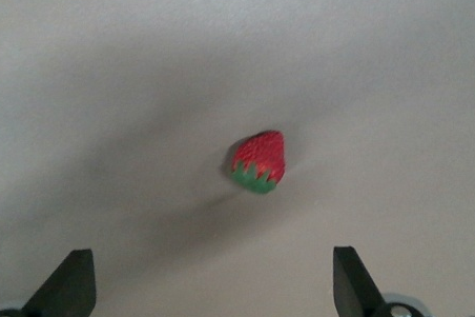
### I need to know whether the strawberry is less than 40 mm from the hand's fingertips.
no

